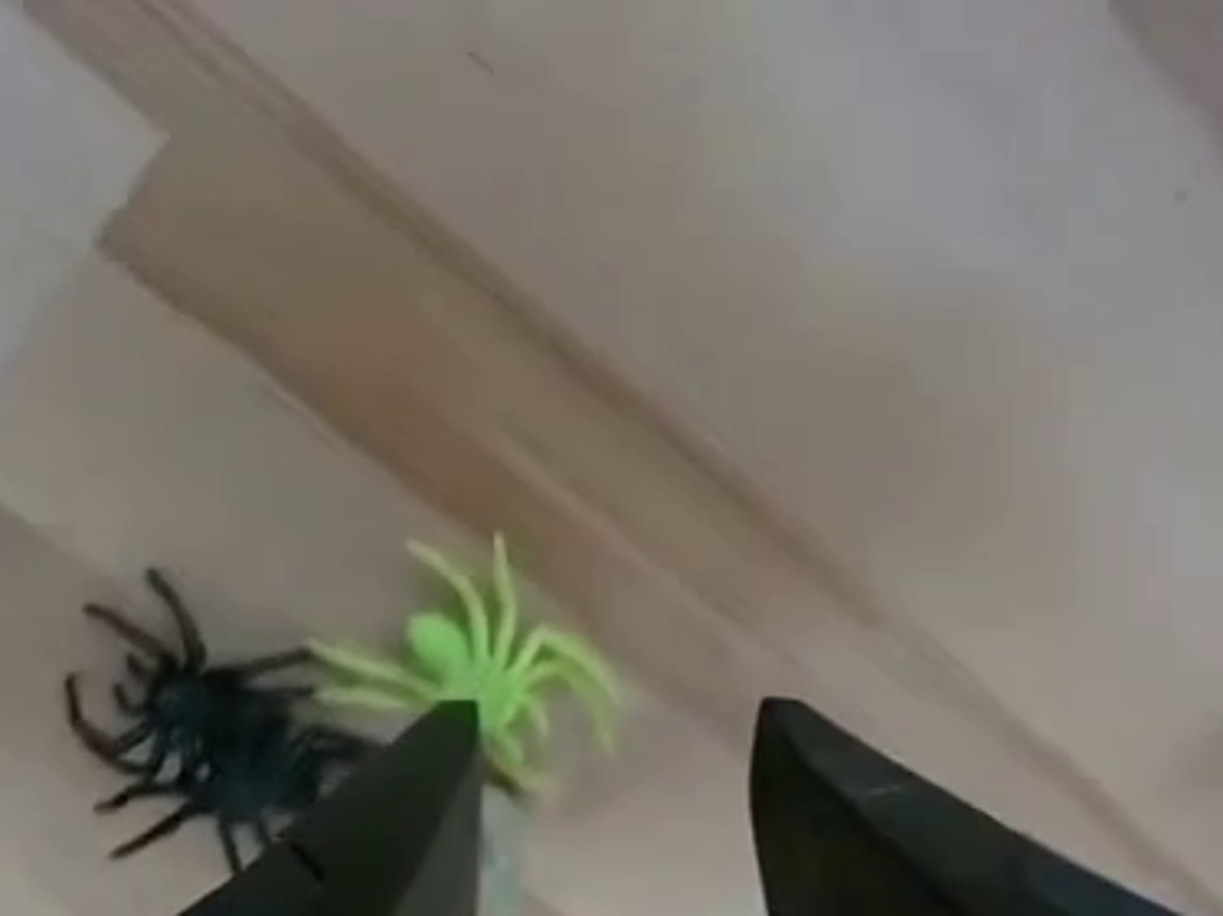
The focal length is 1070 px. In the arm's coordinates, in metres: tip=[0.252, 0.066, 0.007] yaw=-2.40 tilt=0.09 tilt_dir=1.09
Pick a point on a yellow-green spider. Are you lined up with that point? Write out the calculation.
Yellow-green spider: at (485, 665)
Spot straight below the gripper: (641, 689)
Gap right in the image ~ -0.018 m
Gap up in the image ~ 0.003 m
Image right, in the arm's axes = (cos(yaw), sin(yaw)) = (cos(-2.40), sin(-2.40)) = (-0.737, -0.675)
Image up, in the arm's axes = (-sin(yaw), cos(yaw)) = (0.675, -0.737)
Move = gap right * image right + gap up * image up = -0.018 * (-0.737, -0.675) + 0.003 * (0.675, -0.737) = (0.015, 0.010) m
Goal = tip + move = (0.252, 0.066) + (0.015, 0.010) = (0.267, 0.076) m
Distance to move = sqrt(0.015**2 + 0.010**2) = 0.018 m
Lined up (within 0.02 m)? 0.018 < 0.02, so yes
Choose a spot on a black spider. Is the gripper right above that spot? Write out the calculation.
Black spider: at (214, 747)
Spot straight below the gripper: (641, 689)
Gap right in the image ~ -0.051 m
Gap up in the image ~ -0.008 m
Image right, in the arm's axes = (cos(yaw), sin(yaw)) = (cos(-2.40), sin(-2.40)) = (-0.737, -0.675)
Image up, in the arm's axes = (-sin(yaw), cos(yaw)) = (0.675, -0.737)
Move = gap right * image right + gap up * image up = -0.051 * (-0.737, -0.675) + (-0.008) * (0.675, -0.737) = (0.032, 0.040) m
Goal = tip + move = (0.252, 0.066) + (0.032, 0.040) = (0.284, 0.106) m
Distance to move = sqrt(0.032**2 + 0.040**2) = 0.051 m
Lined up (within 0.02 m)? 0.051 >= 0.02, so no
